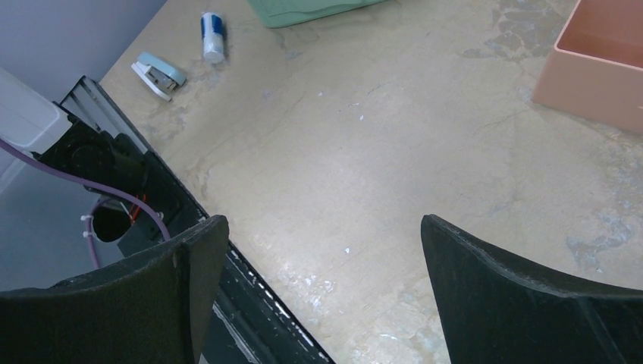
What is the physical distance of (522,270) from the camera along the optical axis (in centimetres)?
8.3

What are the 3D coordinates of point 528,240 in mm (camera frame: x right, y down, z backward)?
(197, 52, -321)

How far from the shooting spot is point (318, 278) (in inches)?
15.00

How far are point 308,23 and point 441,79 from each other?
22.0 cm

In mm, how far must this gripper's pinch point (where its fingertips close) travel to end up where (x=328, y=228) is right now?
246

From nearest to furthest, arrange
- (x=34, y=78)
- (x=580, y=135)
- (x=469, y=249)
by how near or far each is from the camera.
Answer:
(x=469, y=249) < (x=580, y=135) < (x=34, y=78)

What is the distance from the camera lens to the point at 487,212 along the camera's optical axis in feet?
1.114

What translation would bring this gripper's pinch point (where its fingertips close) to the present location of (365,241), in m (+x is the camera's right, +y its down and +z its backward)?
(0.044, 0.046, -0.225)

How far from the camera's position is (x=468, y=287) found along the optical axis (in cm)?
10.0

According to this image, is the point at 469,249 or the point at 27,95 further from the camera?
the point at 27,95

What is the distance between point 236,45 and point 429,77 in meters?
0.311

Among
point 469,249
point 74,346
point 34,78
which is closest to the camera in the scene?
point 74,346

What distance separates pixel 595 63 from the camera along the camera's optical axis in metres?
0.264

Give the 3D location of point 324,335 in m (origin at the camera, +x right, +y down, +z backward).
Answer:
(-0.004, 0.163, -0.362)

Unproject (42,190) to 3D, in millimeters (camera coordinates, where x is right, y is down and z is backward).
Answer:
(-515, 6, -586)

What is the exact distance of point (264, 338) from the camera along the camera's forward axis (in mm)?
379

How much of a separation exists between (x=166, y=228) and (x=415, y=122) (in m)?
0.362

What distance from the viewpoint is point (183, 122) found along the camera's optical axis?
1.699 ft

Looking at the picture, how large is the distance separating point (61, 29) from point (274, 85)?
1.356ft

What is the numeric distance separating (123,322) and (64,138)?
0.399m

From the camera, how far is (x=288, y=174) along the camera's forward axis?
0.430 m

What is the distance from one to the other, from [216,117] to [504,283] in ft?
1.593

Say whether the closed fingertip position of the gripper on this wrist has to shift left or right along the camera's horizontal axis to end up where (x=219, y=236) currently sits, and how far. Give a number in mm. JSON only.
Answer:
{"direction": "left", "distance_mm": 43}

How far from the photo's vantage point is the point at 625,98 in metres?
0.281

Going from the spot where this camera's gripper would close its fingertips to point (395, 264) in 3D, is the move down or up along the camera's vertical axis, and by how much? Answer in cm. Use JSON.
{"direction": "down", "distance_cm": 6.8}

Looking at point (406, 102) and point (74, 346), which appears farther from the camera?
point (406, 102)

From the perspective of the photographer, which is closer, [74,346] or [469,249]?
[74,346]
